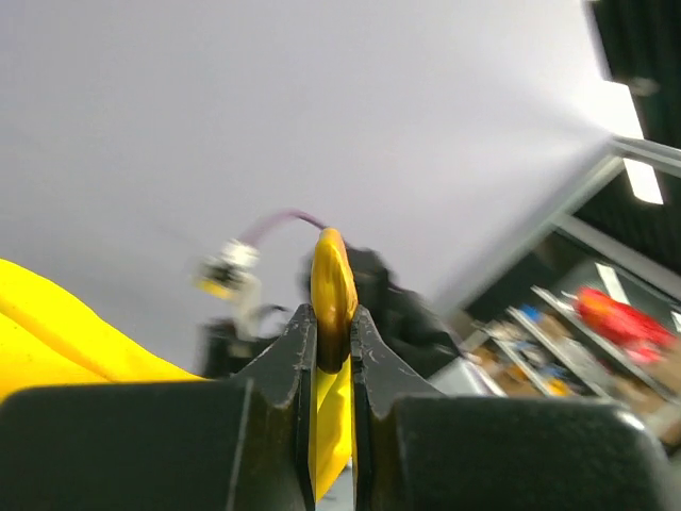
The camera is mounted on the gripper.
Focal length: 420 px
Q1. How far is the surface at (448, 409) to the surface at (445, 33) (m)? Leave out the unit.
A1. 0.675

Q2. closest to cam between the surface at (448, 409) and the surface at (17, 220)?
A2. surface at (448, 409)

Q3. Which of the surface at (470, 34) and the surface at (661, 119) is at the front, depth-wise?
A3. surface at (470, 34)

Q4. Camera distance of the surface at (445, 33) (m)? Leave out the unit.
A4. 0.602

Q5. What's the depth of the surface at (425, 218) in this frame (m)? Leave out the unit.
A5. 0.771

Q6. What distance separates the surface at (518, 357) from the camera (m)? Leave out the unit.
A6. 3.002

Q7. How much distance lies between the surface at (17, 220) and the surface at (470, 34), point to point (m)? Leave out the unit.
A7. 0.679

